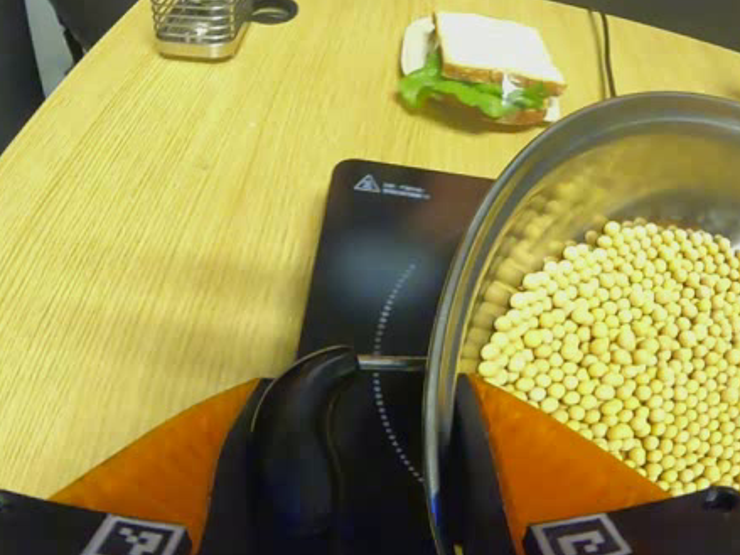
1. From the camera's point of view, which is nearer: the spot at pixel (579, 437) or the sandwich located at (493, 66)?
The nearer one is the spot at pixel (579, 437).
2. Does this frame include the induction cooktop?
Yes.
